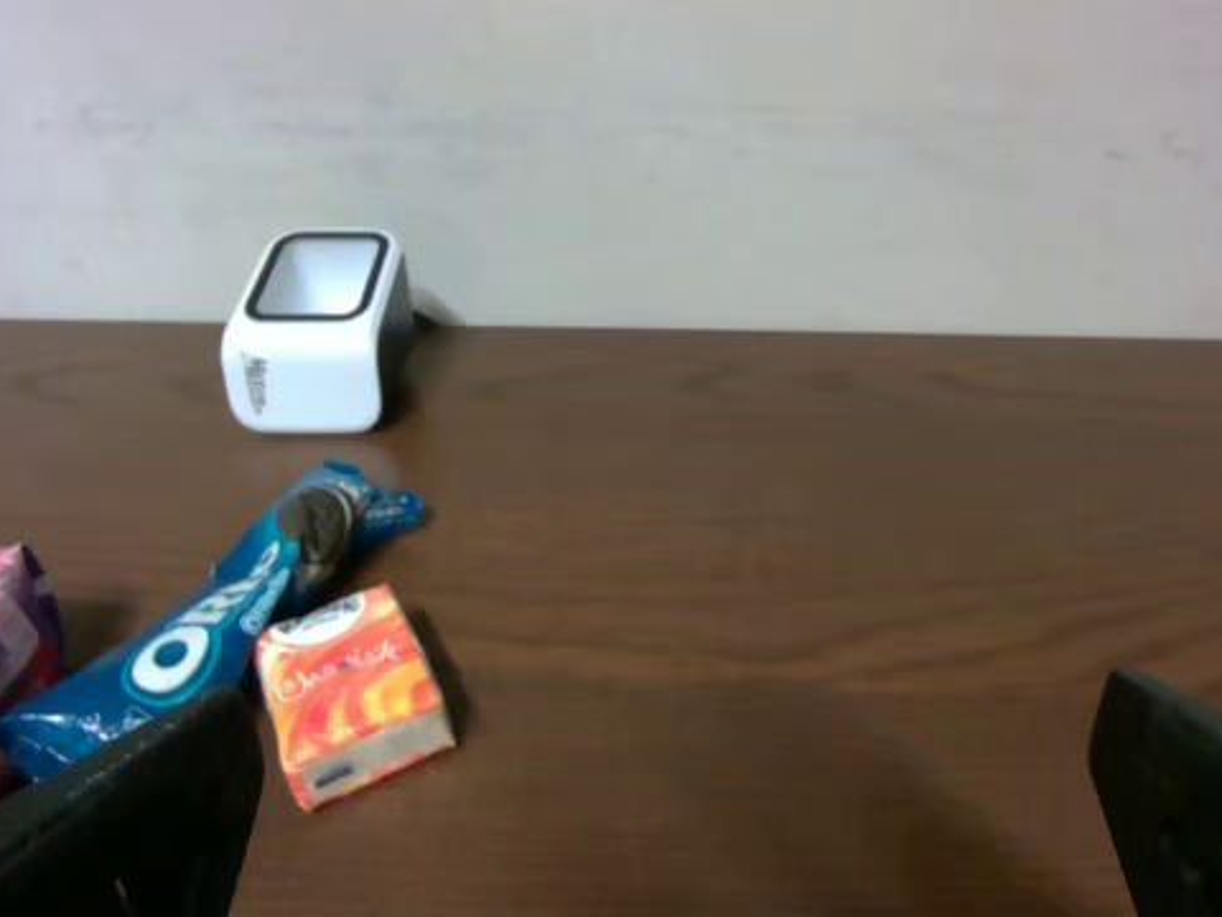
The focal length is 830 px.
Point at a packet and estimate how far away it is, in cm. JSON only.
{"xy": [332, 518], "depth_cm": 35.5}
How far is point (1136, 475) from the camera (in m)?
0.44
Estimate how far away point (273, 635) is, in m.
0.29
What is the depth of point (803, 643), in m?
0.34
